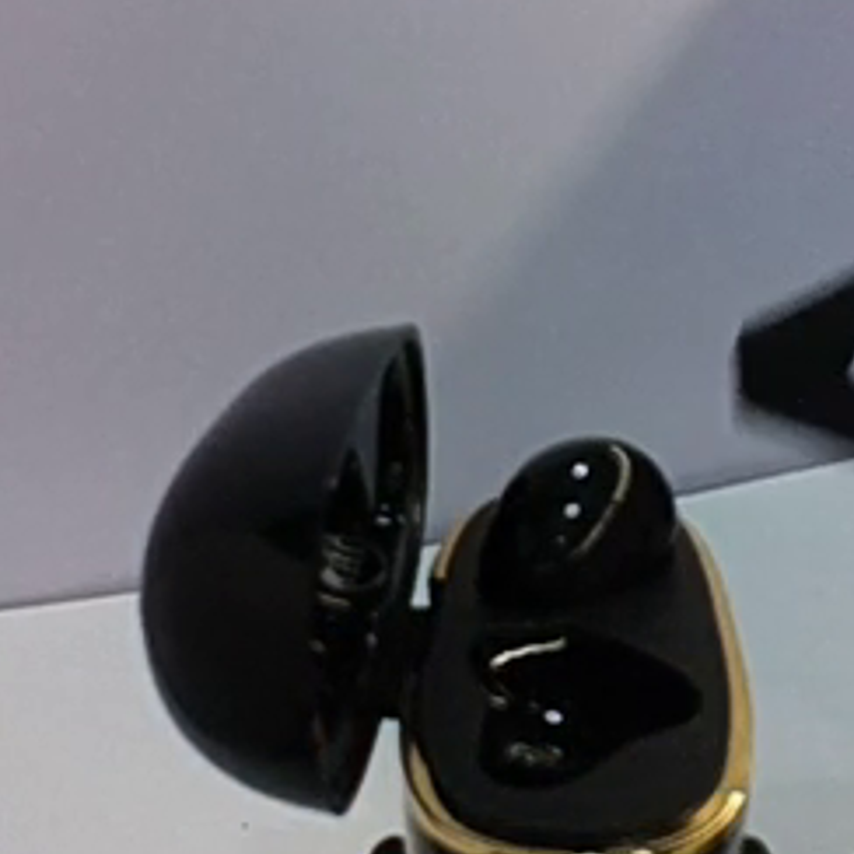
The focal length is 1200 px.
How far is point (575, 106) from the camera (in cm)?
71.9
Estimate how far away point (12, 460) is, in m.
0.596
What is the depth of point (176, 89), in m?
0.586
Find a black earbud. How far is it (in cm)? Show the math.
Position in the image: (586, 516)
Edge pixels: (491, 525), (673, 525)
Size in pixels = 673 − 491 = 182 px
Actual size ≈ 1.3 cm
Distance from the camera = focal length × actual size / size in pixels = 1200 × 1.3 / 182 = 8.6 cm
